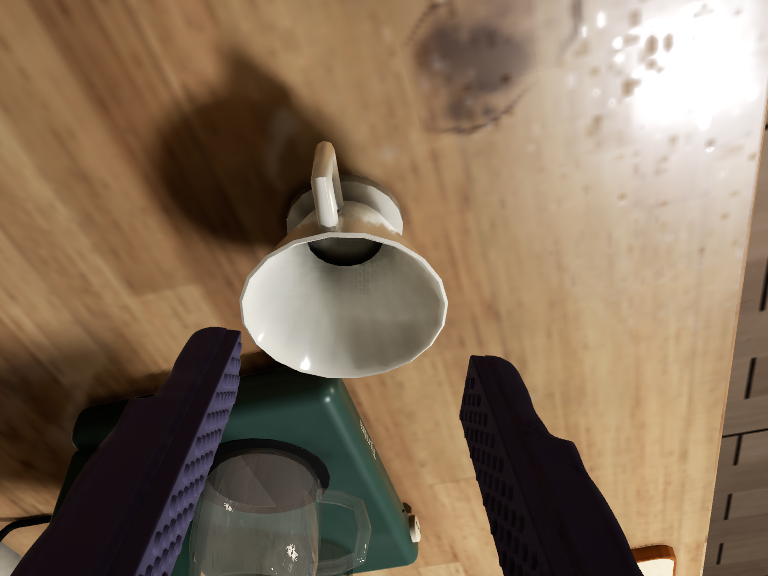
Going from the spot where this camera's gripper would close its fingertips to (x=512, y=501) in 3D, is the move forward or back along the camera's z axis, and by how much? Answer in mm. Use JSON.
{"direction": "back", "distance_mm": 49}

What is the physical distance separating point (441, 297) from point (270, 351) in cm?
9.2

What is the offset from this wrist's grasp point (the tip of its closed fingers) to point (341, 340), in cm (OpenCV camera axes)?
(-1.5, 0.8, 20.6)

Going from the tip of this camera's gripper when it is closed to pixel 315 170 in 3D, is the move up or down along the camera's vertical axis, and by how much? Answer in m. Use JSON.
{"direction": "up", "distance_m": 0.071}

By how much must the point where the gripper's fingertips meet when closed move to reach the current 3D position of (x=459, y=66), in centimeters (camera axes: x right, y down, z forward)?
(4.3, -12.4, 15.6)

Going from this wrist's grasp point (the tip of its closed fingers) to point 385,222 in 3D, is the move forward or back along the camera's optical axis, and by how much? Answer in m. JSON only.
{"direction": "forward", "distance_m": 0.177}

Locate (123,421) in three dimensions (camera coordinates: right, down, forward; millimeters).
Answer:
(-44, 23, 117)

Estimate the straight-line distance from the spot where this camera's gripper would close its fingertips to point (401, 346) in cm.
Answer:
19.7

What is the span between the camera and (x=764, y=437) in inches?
85.93

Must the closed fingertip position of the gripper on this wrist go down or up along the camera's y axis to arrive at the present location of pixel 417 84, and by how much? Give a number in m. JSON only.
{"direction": "up", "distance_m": 0.117}

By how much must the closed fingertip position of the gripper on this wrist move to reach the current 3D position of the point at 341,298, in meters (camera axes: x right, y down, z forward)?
(-0.016, -0.015, 0.215)

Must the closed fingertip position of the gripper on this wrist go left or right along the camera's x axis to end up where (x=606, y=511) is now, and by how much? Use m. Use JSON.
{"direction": "right", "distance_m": 0.043}

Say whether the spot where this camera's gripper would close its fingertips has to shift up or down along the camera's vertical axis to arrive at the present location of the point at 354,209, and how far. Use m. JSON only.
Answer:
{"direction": "up", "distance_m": 0.059}

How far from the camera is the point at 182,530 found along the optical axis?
0.11 metres

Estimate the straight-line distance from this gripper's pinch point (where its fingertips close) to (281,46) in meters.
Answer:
0.20

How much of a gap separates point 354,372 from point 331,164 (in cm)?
11.8

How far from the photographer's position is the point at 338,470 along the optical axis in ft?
1.62

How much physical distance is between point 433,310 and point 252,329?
0.294ft

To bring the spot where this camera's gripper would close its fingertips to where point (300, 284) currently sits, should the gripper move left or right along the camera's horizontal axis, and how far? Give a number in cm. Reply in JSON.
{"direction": "left", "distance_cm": 3.7}

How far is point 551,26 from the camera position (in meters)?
0.31
